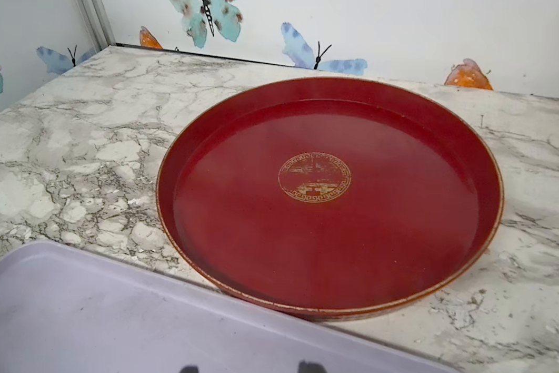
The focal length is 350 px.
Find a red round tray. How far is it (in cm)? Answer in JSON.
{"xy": [329, 190], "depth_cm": 33.3}
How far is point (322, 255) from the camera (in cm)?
28.1
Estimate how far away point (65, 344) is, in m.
0.26
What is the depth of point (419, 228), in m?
0.29
